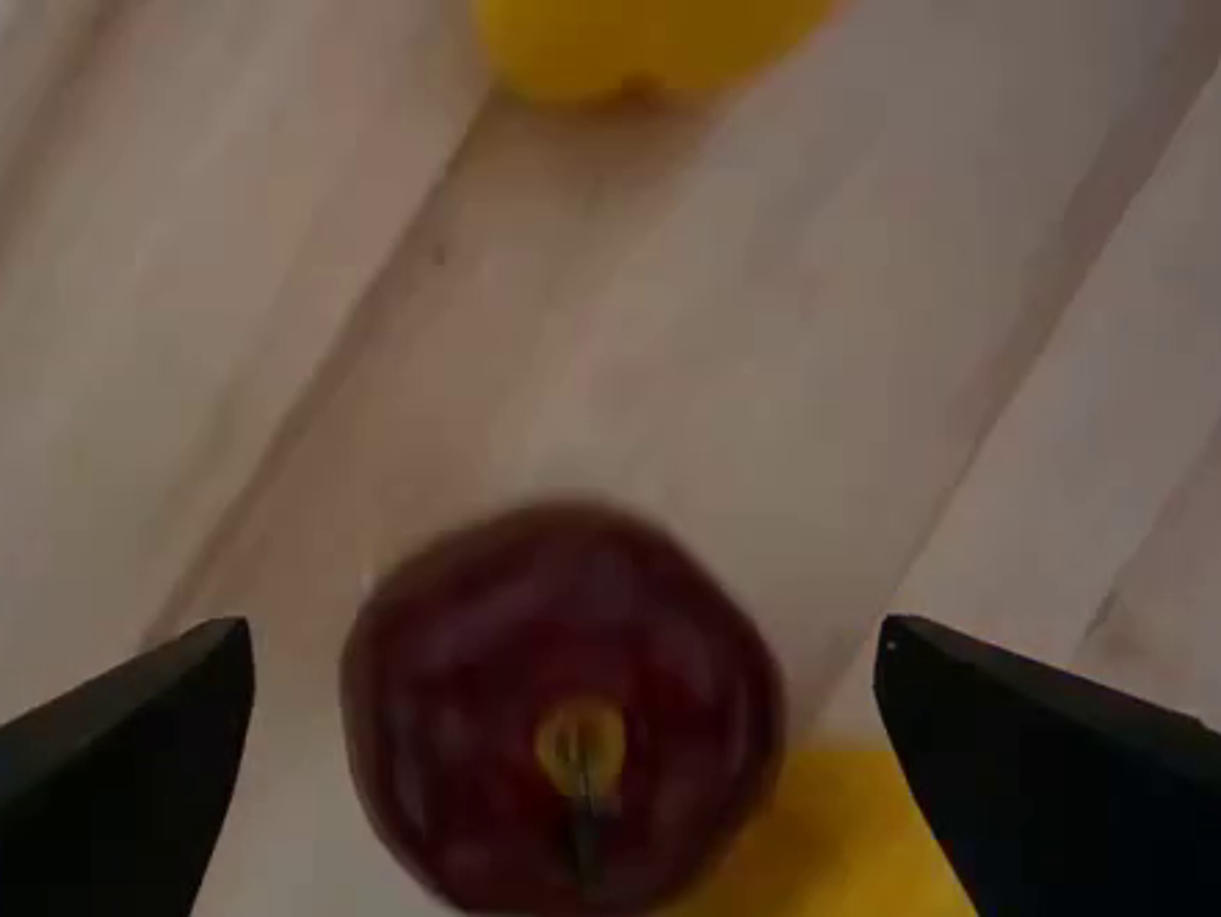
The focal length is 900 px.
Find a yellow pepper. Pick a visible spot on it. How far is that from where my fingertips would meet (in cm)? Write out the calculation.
Where the fingertips would meet: pixel (577, 662), depth ≈ 11.0 cm
Yellow pepper: pixel (578, 51), depth ≈ 16.1 cm
Forward = object depth − fingertip depth = 16.1 − 11.0 = 5.1 cm
Right of the fingertips ≈ 0.5 cm
Down from the fingertips ≈ -10.1 cm
Distance = √(forward² + right² + down²) = √(5.1² + 0.5² + (-10.1)²) = 11.3 cm
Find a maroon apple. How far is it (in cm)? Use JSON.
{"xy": [559, 636], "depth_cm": 14.6}
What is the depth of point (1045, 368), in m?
0.21
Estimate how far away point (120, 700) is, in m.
0.08
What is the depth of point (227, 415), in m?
0.19
